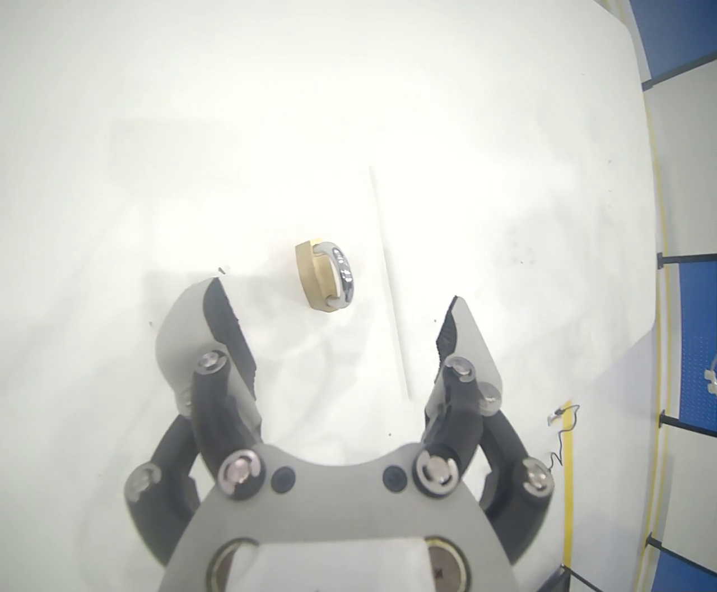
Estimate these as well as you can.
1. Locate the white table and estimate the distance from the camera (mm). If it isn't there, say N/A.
[167, 139], 148 mm
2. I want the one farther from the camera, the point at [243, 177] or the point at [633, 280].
The point at [633, 280] lies farther out.
